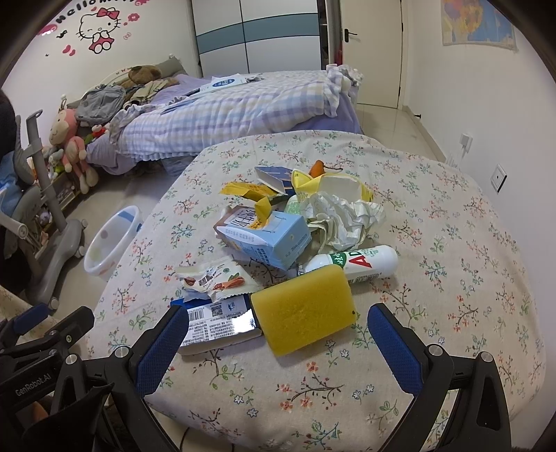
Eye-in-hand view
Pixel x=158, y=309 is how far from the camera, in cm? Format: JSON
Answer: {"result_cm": 22.8}
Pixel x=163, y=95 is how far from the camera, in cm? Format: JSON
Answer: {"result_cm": 106.7}
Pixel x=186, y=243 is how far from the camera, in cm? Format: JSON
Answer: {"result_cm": 29.9}
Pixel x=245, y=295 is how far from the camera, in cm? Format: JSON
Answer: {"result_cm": 21.1}
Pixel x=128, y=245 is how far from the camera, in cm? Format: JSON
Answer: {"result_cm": 32.2}
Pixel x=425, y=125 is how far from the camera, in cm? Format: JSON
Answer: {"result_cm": 138.9}
